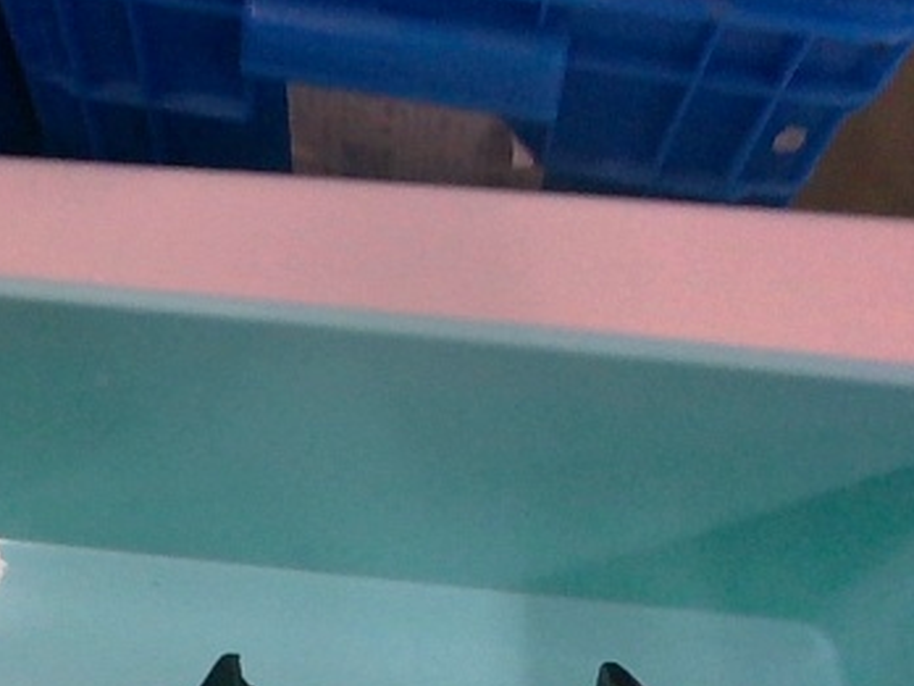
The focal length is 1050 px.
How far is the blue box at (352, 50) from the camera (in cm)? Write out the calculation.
True size ≈ 29.0 cm
Opposite edges: (5, 12), (858, 106)
Size in pixels = sqrt((858 - 5)^2 + (106 - 12)^2) = 858 px
Depth = focal length * true size / size in pixels = 1050 * 29.0 / 858 = 35.5 cm
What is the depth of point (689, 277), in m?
0.322
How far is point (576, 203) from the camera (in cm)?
33.5
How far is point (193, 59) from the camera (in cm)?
36.8
